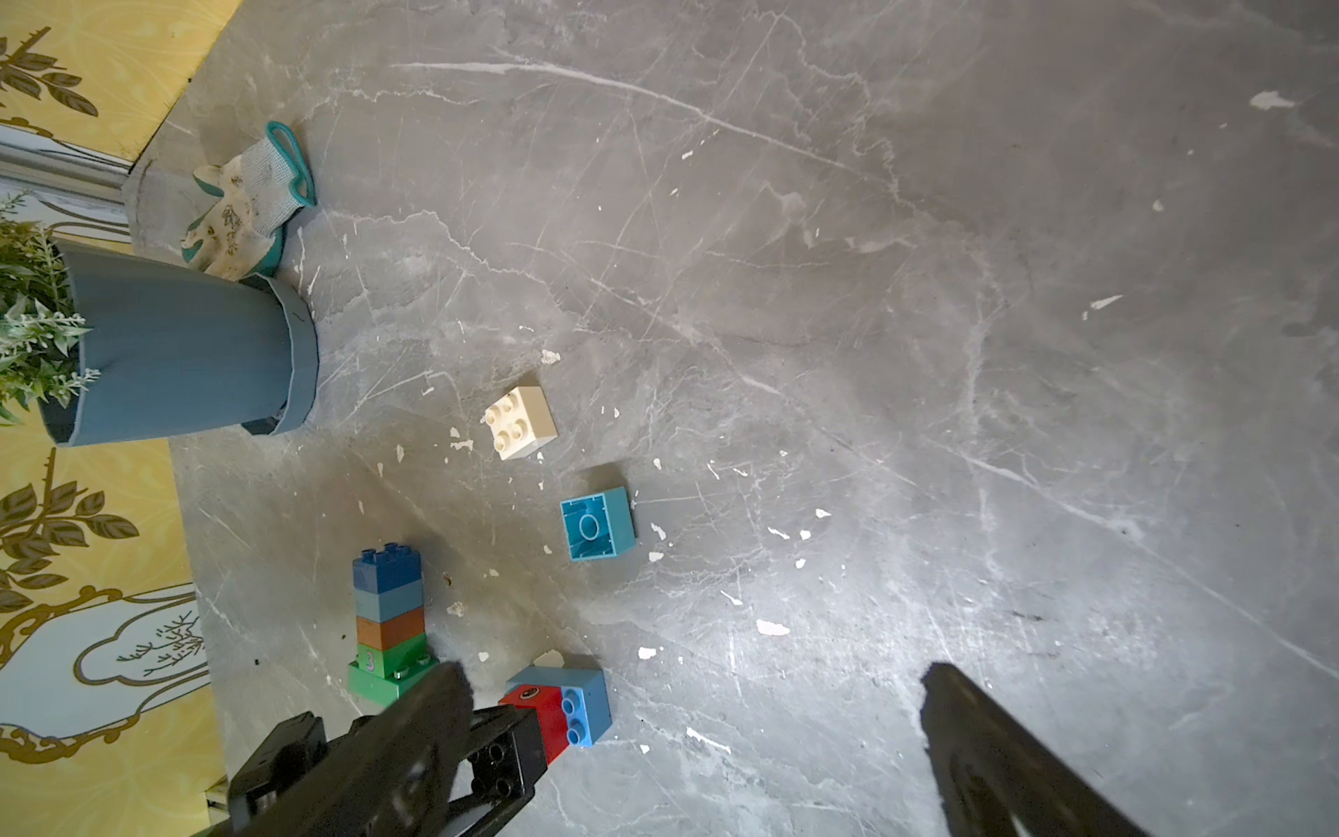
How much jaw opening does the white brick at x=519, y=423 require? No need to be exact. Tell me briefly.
The width across the white brick at x=519, y=423 works out to 4 cm.

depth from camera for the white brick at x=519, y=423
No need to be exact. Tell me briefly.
The camera sees the white brick at x=519, y=423 at a depth of 28 cm.

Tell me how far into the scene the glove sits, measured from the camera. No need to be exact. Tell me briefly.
From the lens, the glove is about 41 cm away.

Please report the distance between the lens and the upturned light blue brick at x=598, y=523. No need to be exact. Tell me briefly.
The camera sees the upturned light blue brick at x=598, y=523 at a depth of 26 cm.

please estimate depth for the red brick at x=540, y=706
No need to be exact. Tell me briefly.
The distance between the lens and the red brick at x=540, y=706 is 26 cm.

